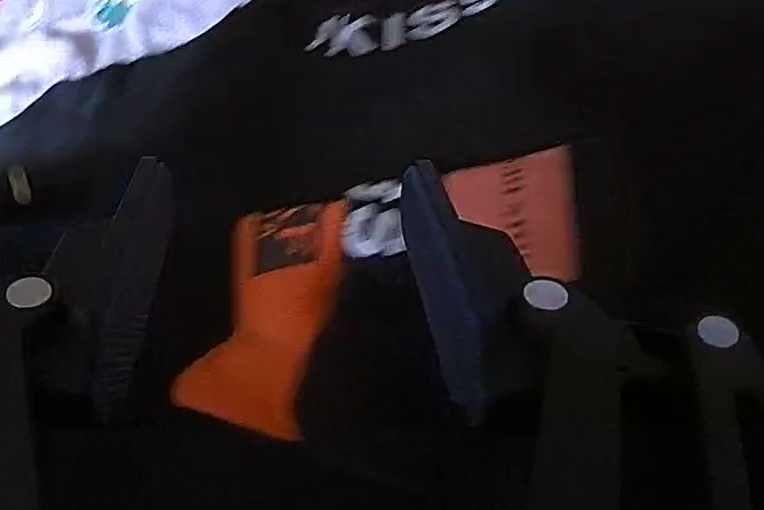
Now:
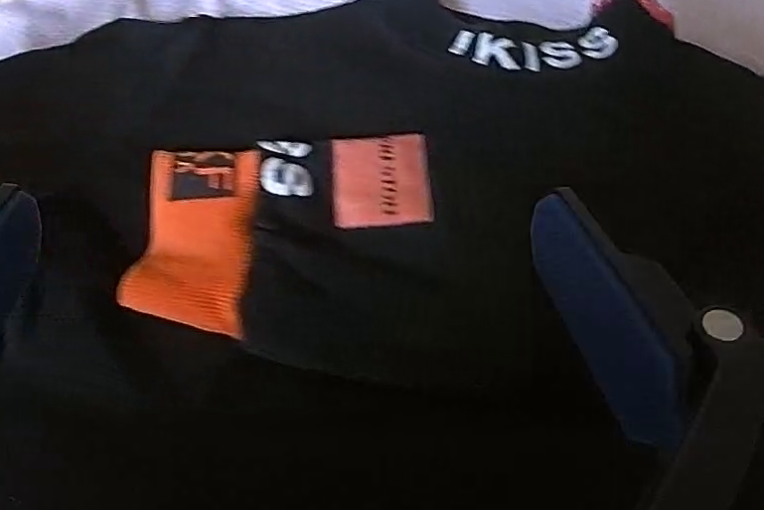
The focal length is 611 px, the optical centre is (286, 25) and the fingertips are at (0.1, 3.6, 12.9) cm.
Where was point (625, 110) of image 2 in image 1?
[525, 71]
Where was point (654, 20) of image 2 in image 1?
out of view
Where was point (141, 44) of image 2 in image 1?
[68, 103]
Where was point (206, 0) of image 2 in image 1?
[135, 44]
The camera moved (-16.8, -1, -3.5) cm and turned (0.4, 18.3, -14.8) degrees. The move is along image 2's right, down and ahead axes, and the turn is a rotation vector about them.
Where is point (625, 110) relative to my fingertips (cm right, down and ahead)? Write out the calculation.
Match in image 1: (525, 71)
Lens distortion: too large to triangulate
Depth ~ 26.5 cm
Right of the camera ~ 16.7 cm
Down from the camera ~ 4.2 cm
Offset = (right, down, depth) - fingertips = (16.7, 4.2, 26.5) - (0.1, 3.6, 12.9) = (16.6, 0.6, 13.6) cm
Is that point where the fingertips would close? no
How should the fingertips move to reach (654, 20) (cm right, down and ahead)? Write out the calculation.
Match in image 1: out of view, so can't triangulate
Depth ~ 29.7 cm
Right of the camera ~ 20.6 cm
Down from the camera ~ -0.3 cm
Offset = (right, down, depth) - fingertips = (20.6, -0.3, 29.7) - (0.1, 3.6, 12.9) = (20.5, -3.9, 16.8) cm
Is that point where the fingertips would close? no
